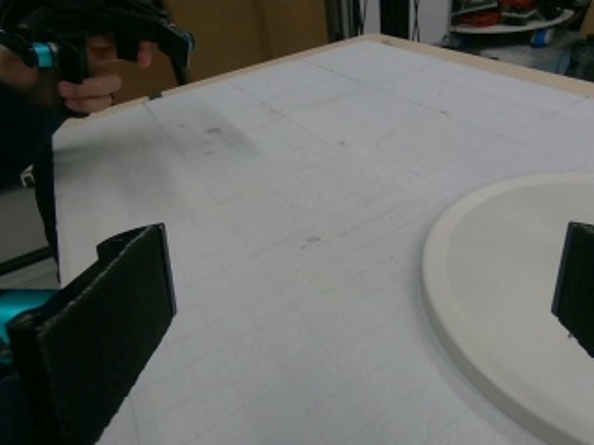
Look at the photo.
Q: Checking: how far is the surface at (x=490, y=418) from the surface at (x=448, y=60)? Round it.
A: Approximately 51 cm.
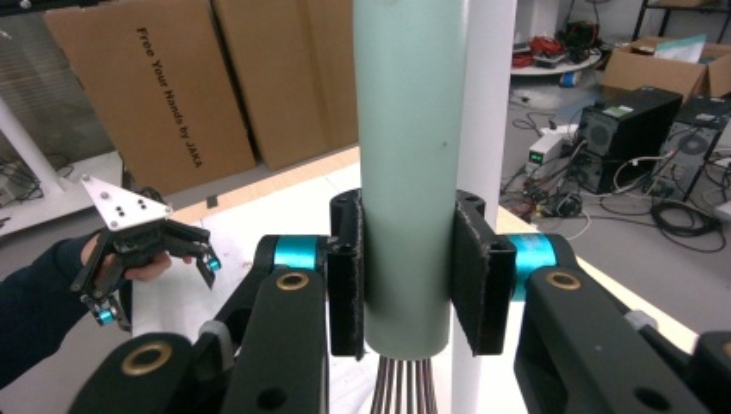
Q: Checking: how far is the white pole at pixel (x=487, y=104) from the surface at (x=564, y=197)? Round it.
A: Approximately 175 cm.
